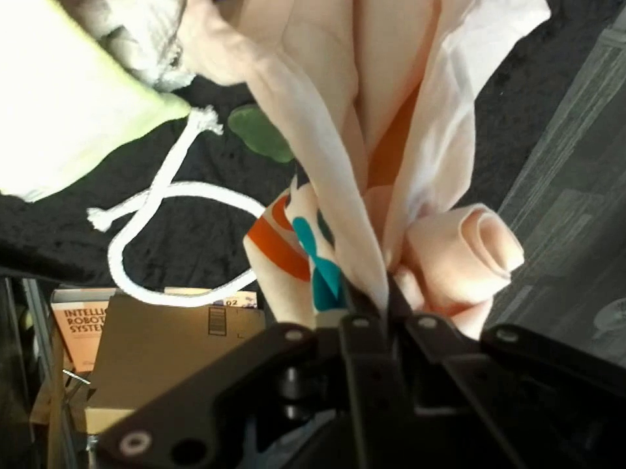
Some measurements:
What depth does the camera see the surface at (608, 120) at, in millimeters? 1498
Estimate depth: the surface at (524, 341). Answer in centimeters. 12.1
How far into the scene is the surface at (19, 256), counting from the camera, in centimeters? 46.9
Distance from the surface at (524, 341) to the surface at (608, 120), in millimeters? 1649
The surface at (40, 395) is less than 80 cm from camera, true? no
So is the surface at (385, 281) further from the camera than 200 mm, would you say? no
